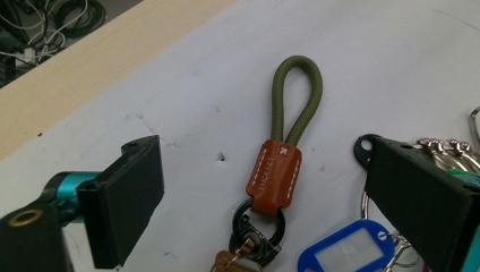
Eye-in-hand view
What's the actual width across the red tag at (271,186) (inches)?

Around 0.9 in.

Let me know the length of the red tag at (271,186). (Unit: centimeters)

Around 3.8 cm.

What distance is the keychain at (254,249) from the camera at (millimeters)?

Around 120 mm.

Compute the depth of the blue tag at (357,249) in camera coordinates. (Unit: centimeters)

Around 12.1 cm.

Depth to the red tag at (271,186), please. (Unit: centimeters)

Around 12.5 cm.

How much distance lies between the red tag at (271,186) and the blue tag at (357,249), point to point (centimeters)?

Around 5.2 cm.

